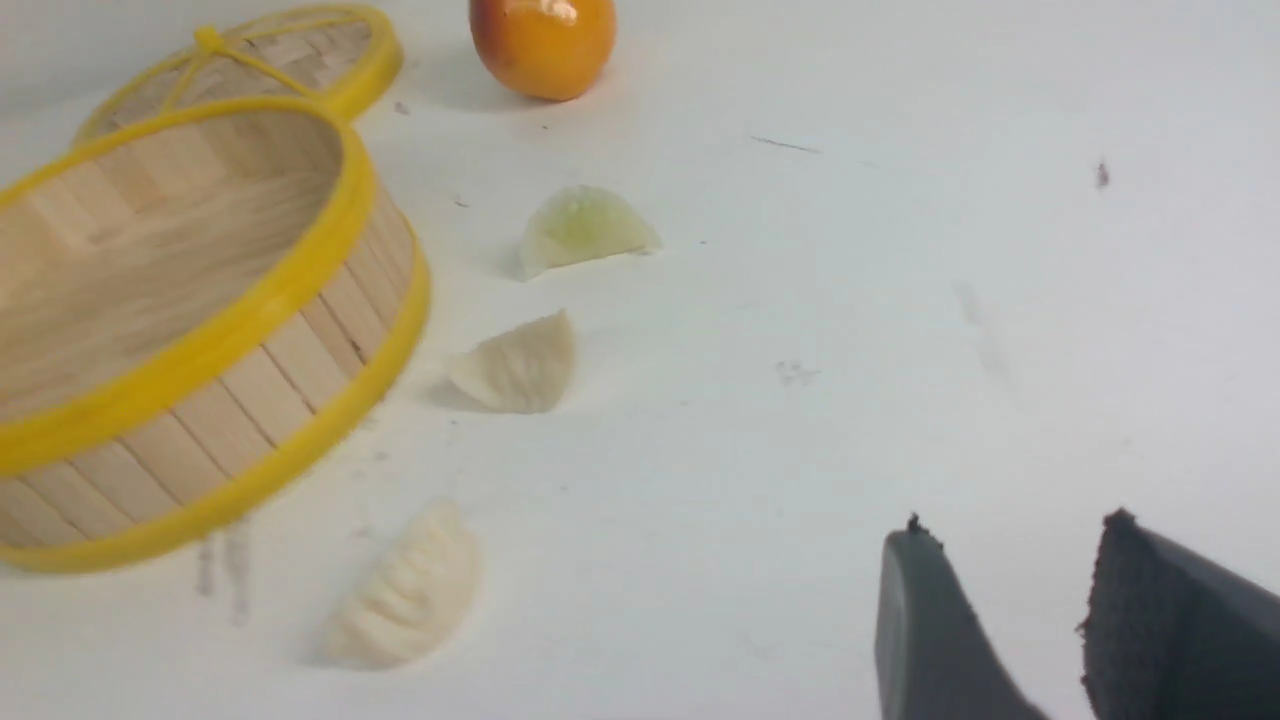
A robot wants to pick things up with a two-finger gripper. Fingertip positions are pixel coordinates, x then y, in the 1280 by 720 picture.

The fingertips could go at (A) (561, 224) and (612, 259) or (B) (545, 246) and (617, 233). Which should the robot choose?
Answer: A

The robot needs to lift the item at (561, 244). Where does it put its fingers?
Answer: [[500, 265], [672, 215]]

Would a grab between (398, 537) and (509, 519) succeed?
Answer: Yes

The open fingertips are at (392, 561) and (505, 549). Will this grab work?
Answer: Yes

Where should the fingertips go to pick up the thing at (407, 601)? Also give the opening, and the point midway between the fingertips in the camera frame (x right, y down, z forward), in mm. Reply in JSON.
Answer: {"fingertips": [[376, 544], [481, 655]], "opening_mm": 64, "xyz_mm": [-72, 68, 282]}

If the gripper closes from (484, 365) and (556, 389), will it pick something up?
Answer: No

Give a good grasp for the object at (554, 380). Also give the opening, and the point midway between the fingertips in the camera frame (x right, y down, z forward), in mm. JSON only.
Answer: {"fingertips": [[429, 381], [614, 377]], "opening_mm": 77, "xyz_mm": [-52, 1, 340]}

